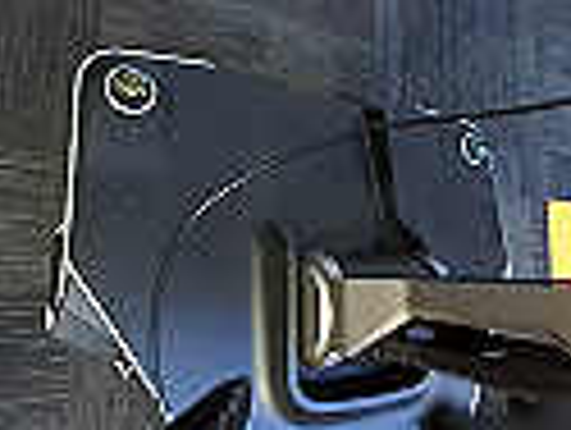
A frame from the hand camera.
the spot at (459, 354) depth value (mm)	321
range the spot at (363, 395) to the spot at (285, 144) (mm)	343
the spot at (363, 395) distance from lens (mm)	477
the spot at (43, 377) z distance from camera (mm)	619
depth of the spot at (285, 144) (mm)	581
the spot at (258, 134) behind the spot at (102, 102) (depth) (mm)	79
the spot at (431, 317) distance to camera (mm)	315
